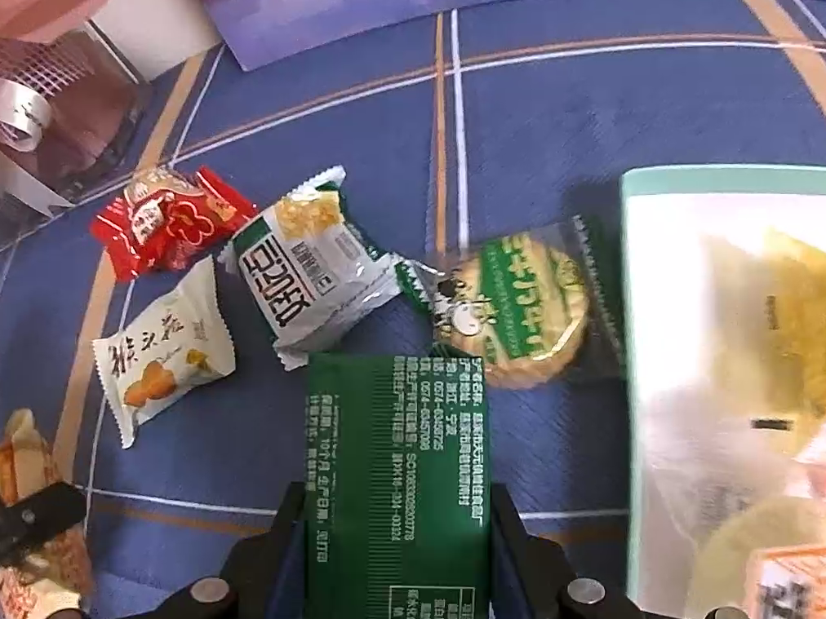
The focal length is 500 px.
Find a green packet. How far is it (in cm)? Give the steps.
Position in the image: (399, 508)
Edge pixels: (306, 511), (489, 511)
Apparent size = 489 − 306 = 183 px
Real size ≈ 3.9 cm
Depth = focal length × real size ÷ apparent size = 500 × 3.9 ÷ 183 = 10.7 cm
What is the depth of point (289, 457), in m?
0.19
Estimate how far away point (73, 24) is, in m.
0.18
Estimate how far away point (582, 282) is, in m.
0.15
